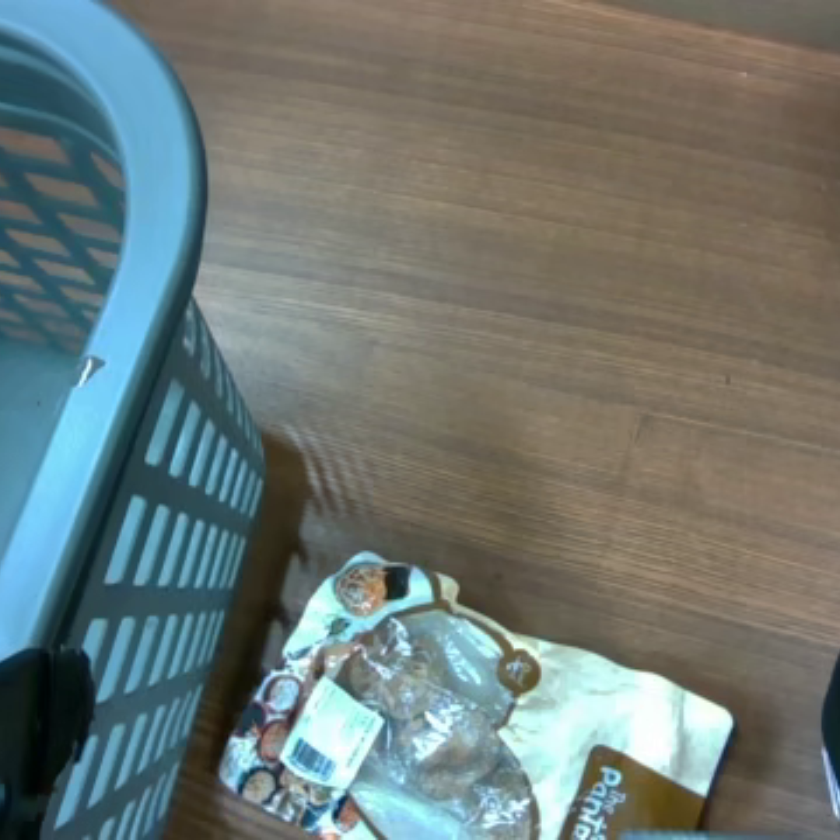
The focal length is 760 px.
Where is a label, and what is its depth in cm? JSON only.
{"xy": [337, 726], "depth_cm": 38.2}
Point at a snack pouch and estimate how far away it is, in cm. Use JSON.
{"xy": [439, 726], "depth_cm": 38.1}
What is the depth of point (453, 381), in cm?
45.6
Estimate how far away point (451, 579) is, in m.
0.40
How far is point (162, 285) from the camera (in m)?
0.16
